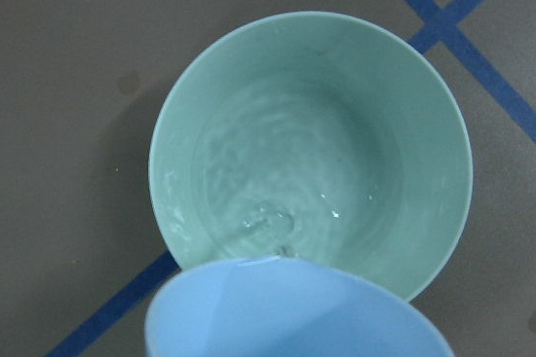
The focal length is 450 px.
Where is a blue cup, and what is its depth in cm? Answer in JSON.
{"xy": [274, 339], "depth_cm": 15.6}
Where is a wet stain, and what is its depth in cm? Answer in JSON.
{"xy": [129, 83], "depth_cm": 21.6}
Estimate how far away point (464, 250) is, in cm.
21.0
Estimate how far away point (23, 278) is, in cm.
21.5
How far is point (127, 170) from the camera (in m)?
0.215
